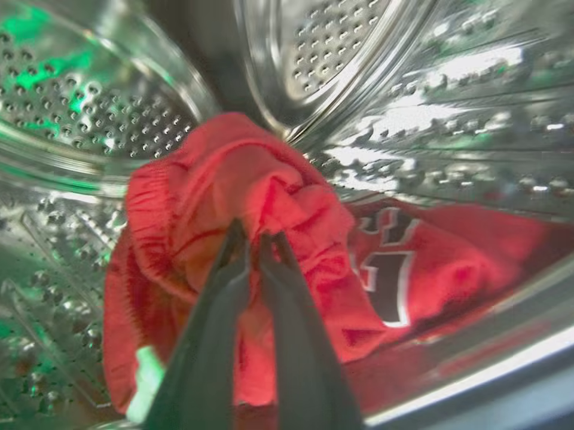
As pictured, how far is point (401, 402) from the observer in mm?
146

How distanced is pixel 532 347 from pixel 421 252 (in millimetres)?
68

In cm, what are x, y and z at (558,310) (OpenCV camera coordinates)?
(12.2, 4.3, 13.9)

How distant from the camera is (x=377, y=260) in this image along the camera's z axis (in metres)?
0.20

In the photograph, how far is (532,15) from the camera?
0.791ft

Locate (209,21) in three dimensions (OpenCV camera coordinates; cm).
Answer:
(-7.0, -17.6, 25.8)

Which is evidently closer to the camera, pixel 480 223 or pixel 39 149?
pixel 480 223

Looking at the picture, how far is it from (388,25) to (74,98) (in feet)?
1.11

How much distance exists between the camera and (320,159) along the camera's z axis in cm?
37.0

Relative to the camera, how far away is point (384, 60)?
33.8 centimetres

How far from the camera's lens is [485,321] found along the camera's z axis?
158 mm

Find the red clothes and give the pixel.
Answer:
(240, 180)

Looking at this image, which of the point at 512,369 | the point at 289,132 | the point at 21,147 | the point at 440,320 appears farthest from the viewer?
the point at 289,132

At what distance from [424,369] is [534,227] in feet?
0.35

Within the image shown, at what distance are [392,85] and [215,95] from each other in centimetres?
19.9

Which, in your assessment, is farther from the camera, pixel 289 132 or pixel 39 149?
pixel 289 132

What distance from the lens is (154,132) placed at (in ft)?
1.08

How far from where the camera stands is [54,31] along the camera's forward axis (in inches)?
9.38
